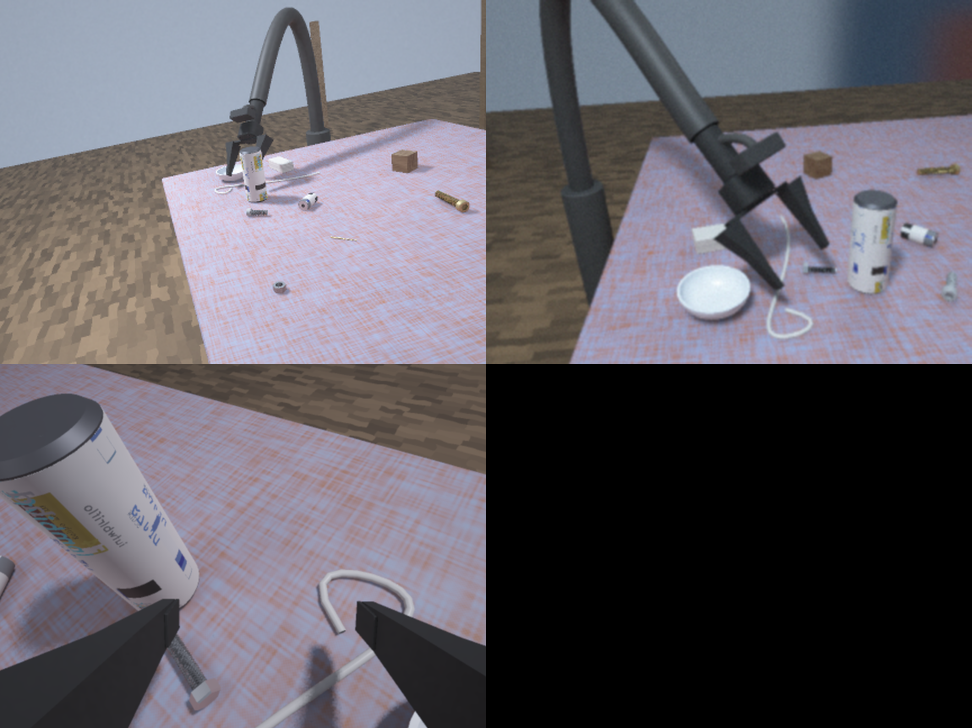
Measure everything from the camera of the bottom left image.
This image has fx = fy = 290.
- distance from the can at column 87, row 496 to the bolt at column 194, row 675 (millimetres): 111
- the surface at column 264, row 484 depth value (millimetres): 264
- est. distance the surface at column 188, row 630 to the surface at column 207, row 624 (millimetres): 14
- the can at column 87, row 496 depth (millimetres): 116
